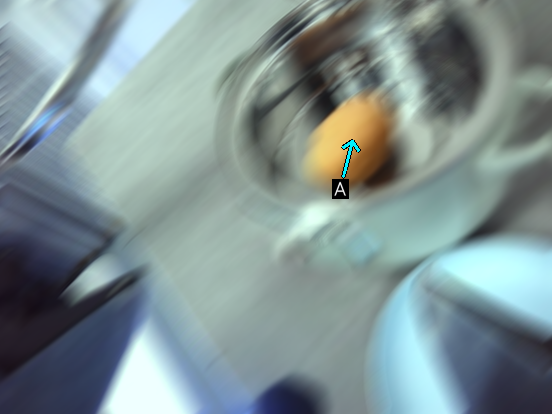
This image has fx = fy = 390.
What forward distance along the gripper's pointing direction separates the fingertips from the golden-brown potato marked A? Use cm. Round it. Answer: The along-axis distance from the fingertips to the golden-brown potato marked A works out to 21 centimeters.
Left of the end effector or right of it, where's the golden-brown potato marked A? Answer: To line up with the golden-brown potato marked A, the gripper must shift right.
